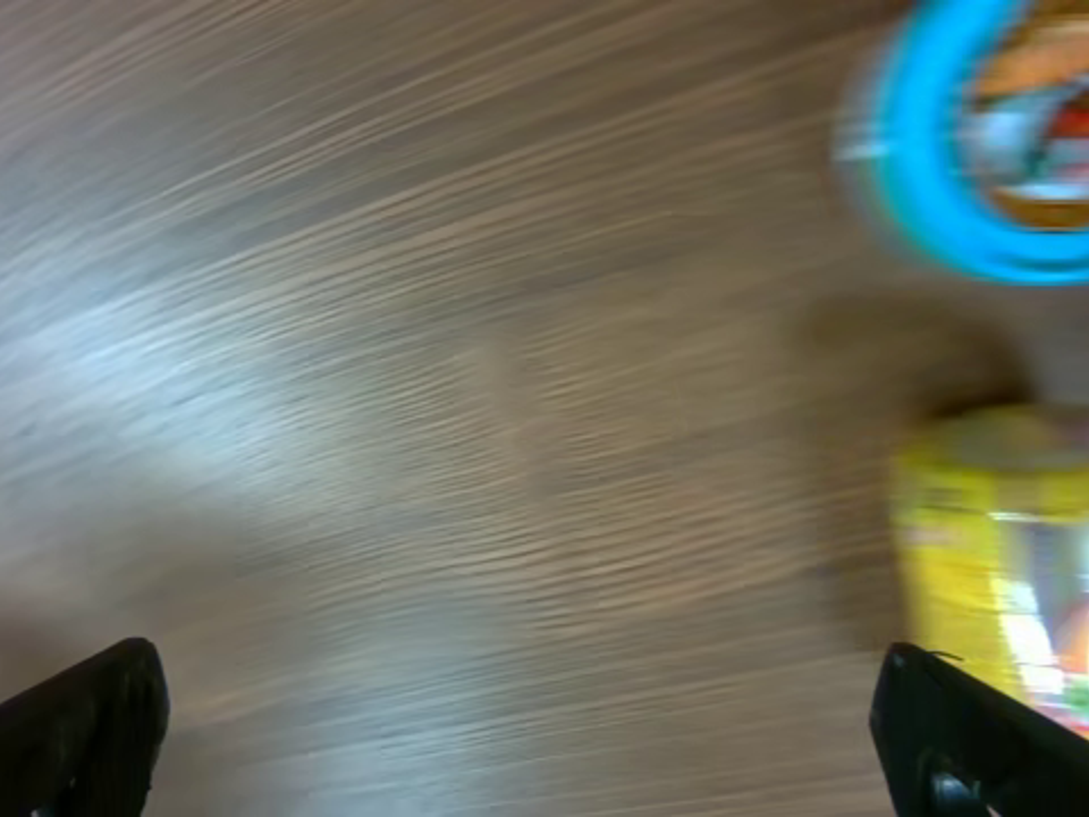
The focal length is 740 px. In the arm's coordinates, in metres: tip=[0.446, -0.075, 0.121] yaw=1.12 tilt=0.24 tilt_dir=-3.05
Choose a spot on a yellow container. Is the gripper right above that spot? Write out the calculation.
Yellow container: at (1042, 491)
Going straight down, the gripper lands at: (576, 426)
Gap right in the image ≈ 0.103 m
Gap up in the image ≈ 0.003 m
Image right, in the arm's axes = (cos(yaw), sin(yaw)) = (cos(1.12), sin(1.12)) = (0.436, 0.900)
Image up, in the arm's axes = (-sin(yaw), cos(yaw)) = (-0.900, 0.436)
Move = gap right · image right + gap up · image up = 0.103 · (0.436, 0.900) + 0.003 · (-0.900, 0.436) = (0.042, 0.094) m
Goal = tip + move = (0.446, -0.075) + (0.042, 0.094) = (0.488, 0.019) m
Length of the move = √(0.042² + 0.094²) = 0.103 m
Lined up (within 0.02 m)? 0.103 ≥ 0.02, so no
